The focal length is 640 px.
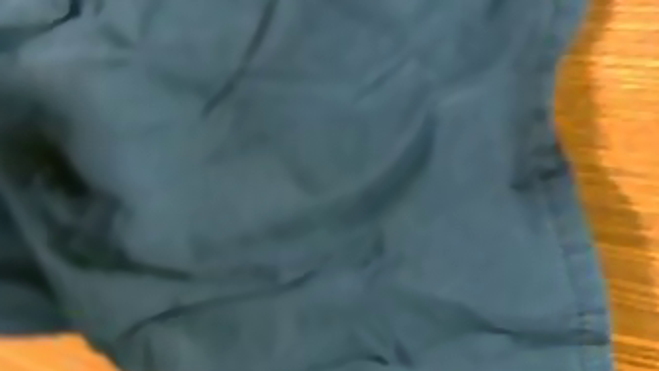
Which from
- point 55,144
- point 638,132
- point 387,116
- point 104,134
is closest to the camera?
point 638,132

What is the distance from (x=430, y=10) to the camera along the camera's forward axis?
228 mm

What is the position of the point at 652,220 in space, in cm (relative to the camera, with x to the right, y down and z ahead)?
(10.9, 1.2, 20.1)

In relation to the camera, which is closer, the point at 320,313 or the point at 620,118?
the point at 620,118

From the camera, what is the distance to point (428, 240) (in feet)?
0.800

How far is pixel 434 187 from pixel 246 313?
0.365 ft

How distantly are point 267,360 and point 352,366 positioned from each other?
0.042 m

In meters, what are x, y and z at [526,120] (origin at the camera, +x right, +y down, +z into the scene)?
(0.068, -0.023, 0.214)

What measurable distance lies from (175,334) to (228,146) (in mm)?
104

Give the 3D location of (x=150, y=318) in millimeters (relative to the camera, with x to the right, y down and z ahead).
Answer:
(-89, 68, 333)

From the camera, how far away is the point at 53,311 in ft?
1.255

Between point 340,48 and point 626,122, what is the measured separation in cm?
11.1

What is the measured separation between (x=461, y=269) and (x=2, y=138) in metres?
0.257

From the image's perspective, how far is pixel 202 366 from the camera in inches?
12.48

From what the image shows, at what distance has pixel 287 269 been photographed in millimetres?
279

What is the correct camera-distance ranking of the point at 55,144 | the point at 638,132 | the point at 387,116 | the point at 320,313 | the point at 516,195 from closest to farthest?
the point at 638,132 < the point at 516,195 < the point at 387,116 < the point at 320,313 < the point at 55,144

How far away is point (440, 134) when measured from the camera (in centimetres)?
23.6

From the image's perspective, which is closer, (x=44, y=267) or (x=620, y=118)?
(x=620, y=118)

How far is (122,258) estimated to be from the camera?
1.100 ft

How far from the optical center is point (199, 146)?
11.62 inches

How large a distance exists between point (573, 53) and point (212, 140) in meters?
0.158

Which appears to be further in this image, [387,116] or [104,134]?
[104,134]

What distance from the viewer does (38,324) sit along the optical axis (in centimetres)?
39.7
